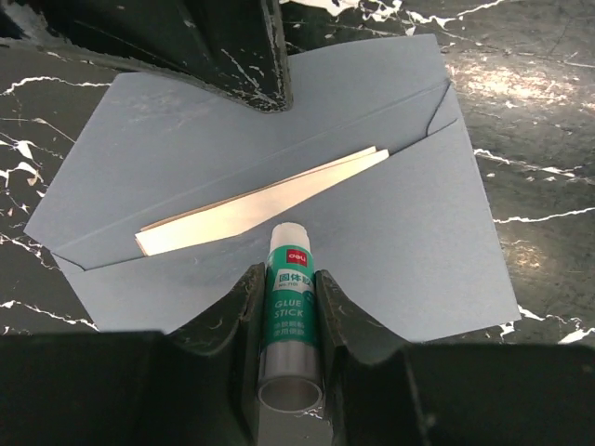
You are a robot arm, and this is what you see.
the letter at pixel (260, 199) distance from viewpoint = 16.6 cm
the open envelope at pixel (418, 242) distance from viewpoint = 15.9 cm
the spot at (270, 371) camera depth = 9.9 cm
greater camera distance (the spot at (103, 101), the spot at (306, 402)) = The spot at (103, 101)
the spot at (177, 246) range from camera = 18.4 cm
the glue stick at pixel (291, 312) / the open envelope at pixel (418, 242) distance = 7.3 cm
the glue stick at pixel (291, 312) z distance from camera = 11.5 cm
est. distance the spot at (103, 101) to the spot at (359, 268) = 14.3 cm
